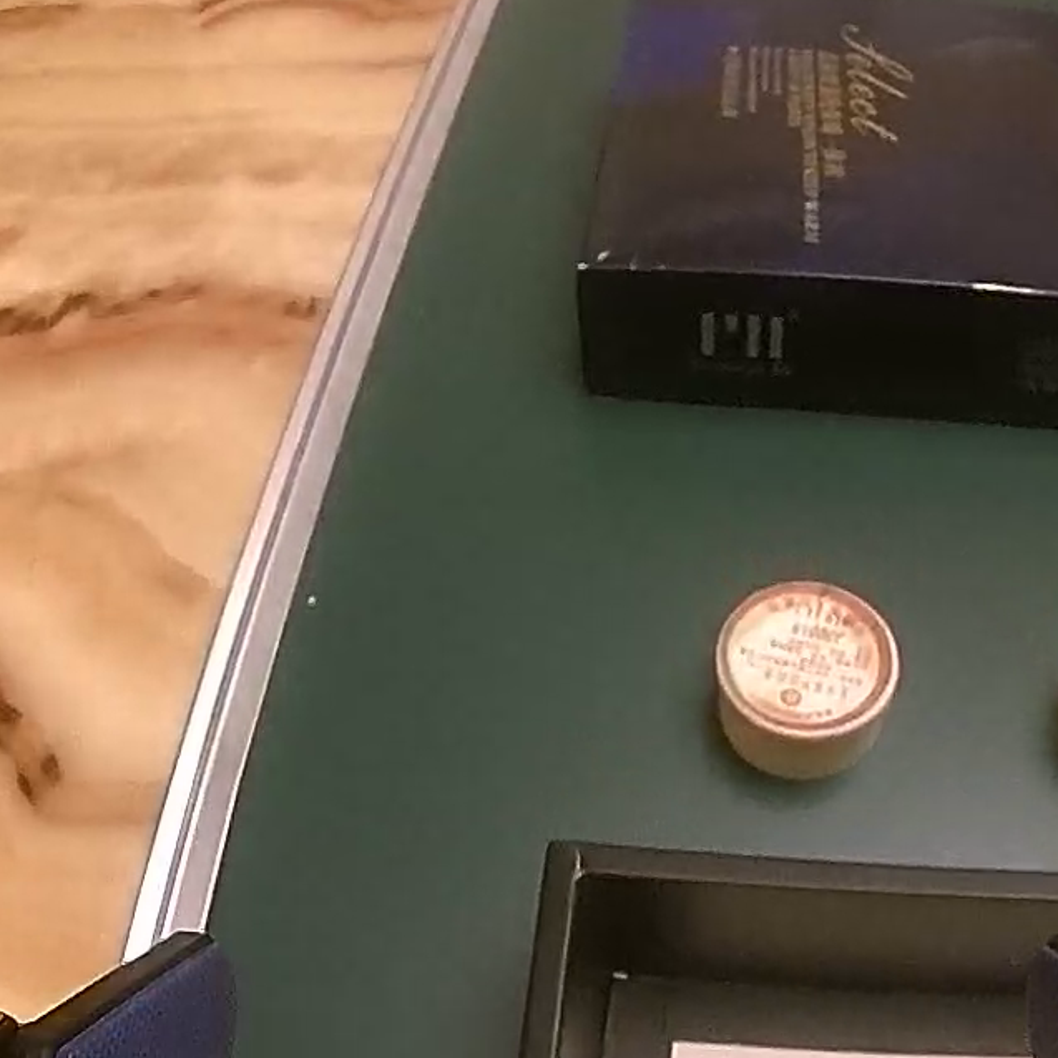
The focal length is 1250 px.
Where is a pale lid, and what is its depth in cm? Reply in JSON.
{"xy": [806, 651], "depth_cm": 28.6}
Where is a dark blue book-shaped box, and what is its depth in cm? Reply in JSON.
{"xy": [851, 201], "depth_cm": 33.4}
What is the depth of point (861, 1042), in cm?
25.6
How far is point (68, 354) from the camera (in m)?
0.409
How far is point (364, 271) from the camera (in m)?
0.400
